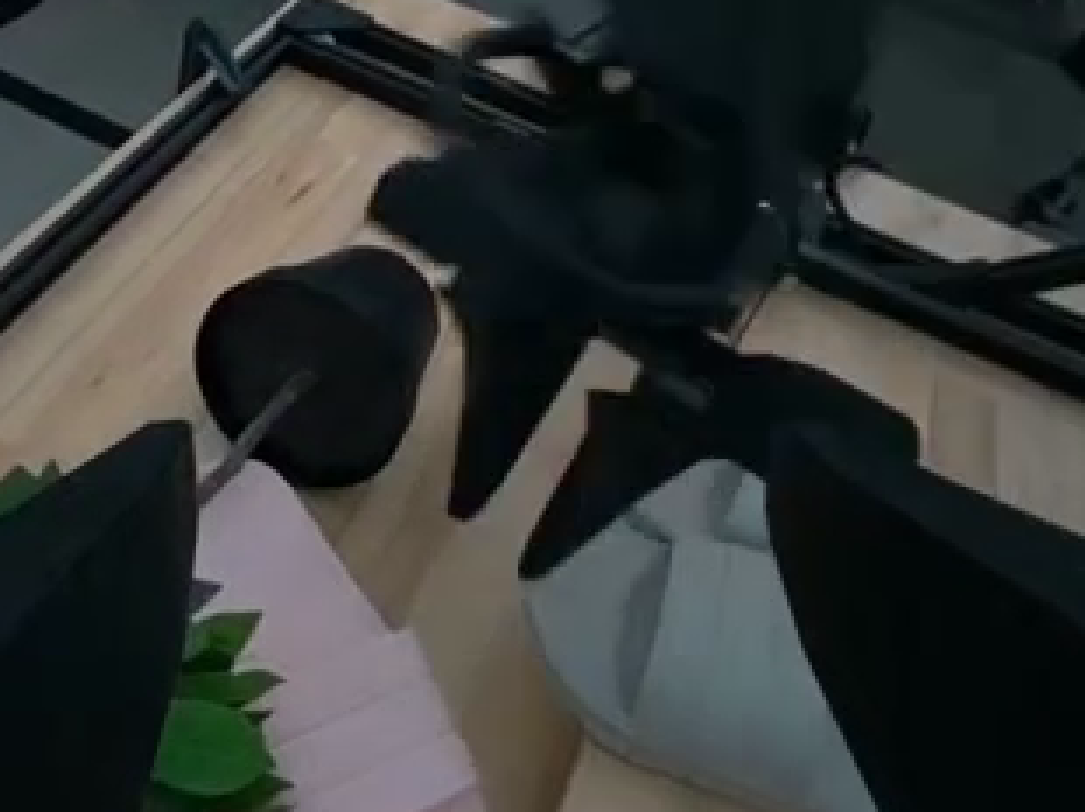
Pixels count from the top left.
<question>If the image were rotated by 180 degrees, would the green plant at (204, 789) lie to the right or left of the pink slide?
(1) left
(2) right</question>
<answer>2</answer>
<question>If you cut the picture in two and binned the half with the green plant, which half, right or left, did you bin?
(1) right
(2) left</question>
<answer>2</answer>
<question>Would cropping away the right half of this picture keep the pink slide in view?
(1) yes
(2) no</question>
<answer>1</answer>
